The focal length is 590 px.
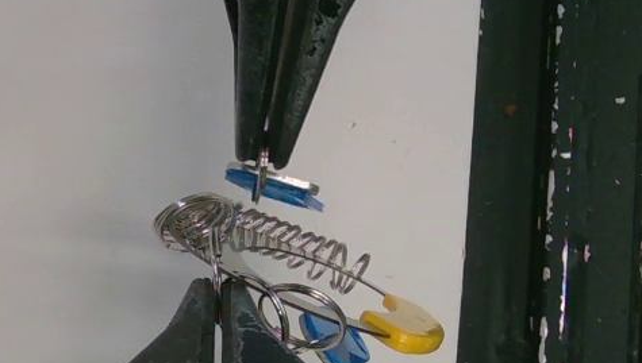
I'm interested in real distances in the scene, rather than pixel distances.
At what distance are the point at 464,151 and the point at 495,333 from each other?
104mm

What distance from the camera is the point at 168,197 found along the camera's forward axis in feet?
1.283

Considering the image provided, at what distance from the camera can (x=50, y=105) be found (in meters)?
0.430

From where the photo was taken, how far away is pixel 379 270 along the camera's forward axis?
1.154 feet

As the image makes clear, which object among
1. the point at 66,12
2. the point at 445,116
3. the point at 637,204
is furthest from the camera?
the point at 66,12

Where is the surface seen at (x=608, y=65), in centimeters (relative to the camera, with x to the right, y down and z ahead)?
(15.1, -6.1, 34.3)

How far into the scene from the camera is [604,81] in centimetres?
34.2

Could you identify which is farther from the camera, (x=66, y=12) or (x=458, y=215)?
(x=66, y=12)

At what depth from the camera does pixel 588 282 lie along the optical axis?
1.065 ft

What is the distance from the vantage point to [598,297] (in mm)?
322

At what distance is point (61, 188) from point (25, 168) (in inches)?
1.60

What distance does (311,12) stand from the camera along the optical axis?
0.365 ft

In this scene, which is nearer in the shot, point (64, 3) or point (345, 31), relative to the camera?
point (345, 31)

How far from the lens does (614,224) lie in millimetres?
328

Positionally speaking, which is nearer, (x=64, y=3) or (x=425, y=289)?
(x=425, y=289)

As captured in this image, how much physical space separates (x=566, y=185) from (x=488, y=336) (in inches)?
3.62

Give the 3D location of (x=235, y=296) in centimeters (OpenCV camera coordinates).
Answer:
(-1.9, 2.5, 12.5)

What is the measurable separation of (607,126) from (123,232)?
300mm

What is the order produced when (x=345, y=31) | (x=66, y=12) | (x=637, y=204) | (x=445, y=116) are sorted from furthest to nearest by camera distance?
(x=66, y=12), (x=345, y=31), (x=445, y=116), (x=637, y=204)

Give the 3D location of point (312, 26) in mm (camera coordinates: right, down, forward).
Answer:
(-2, -29, 113)

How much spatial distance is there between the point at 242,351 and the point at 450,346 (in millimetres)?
263

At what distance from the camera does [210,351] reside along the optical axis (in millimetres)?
95

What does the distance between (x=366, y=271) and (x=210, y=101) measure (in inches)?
6.15
